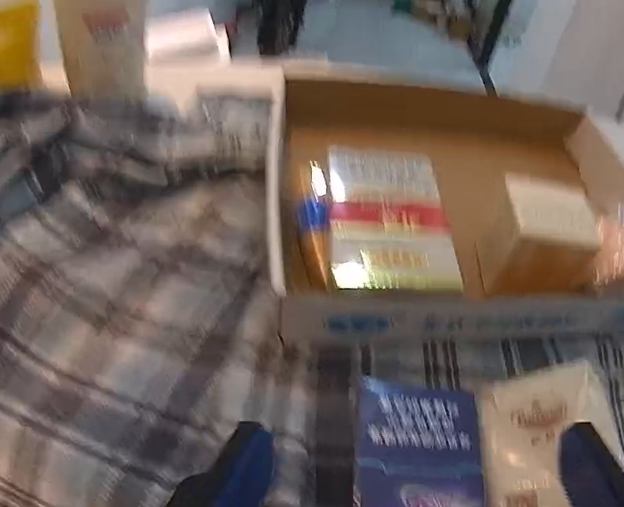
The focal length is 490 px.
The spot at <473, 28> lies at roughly 2501mm from the camera.
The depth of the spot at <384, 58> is 2282mm.
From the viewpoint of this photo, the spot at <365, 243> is 204mm away.
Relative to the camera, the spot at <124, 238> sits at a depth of 256mm.
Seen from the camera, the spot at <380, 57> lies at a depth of 2291mm.
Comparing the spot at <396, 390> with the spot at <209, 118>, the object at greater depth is the spot at <209, 118>.
